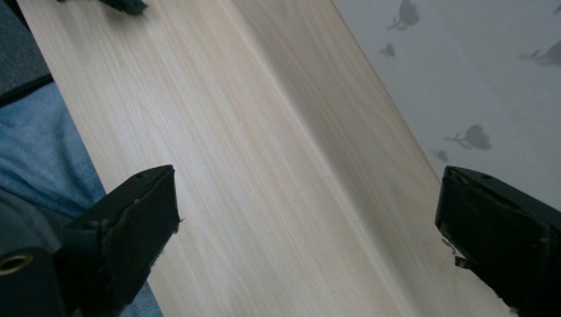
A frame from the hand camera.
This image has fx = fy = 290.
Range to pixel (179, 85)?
Approximately 28.5 cm.

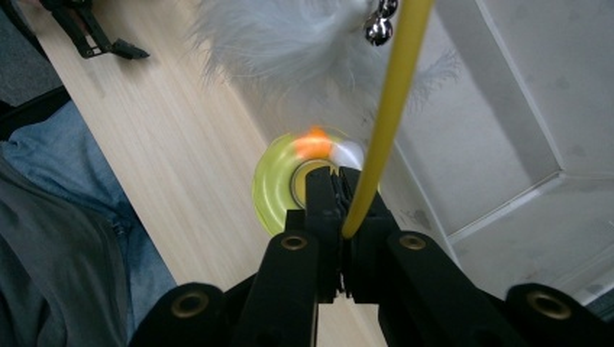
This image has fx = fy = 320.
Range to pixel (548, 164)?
Approximately 44.1 cm.

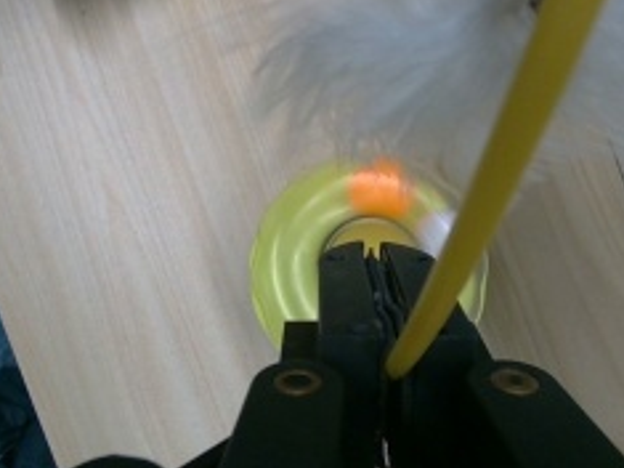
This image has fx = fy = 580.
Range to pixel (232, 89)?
Approximately 26.3 cm.

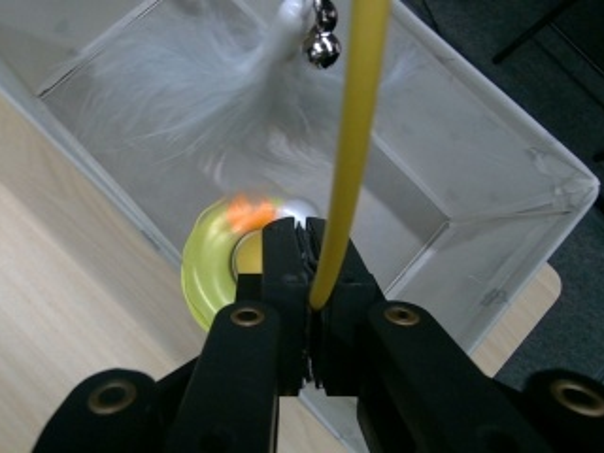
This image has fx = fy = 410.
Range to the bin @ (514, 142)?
Approximately 37.0 cm.

